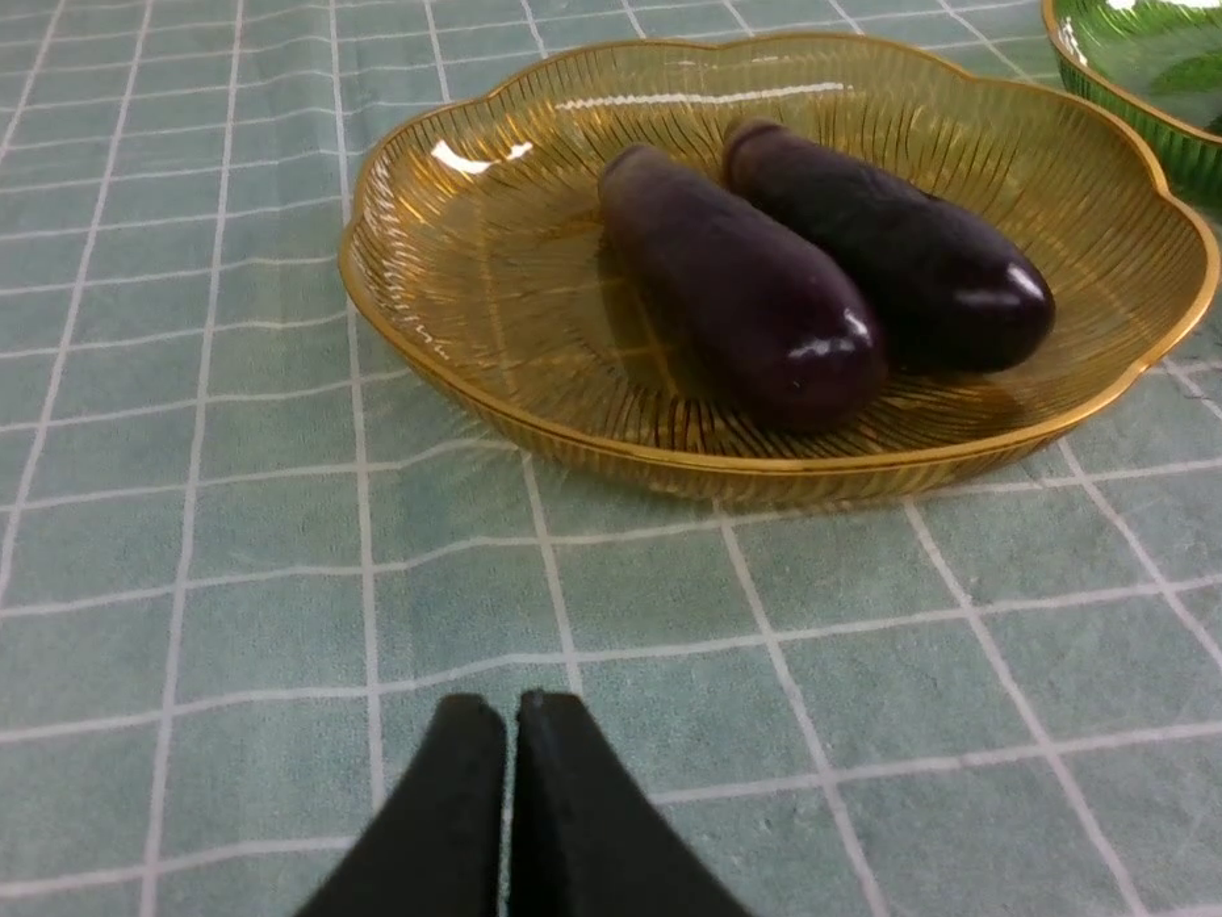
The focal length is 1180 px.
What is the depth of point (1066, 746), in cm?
25.3
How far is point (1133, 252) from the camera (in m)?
0.351
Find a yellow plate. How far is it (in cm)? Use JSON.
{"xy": [478, 250], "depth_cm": 41.1}
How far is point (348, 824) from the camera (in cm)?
25.0
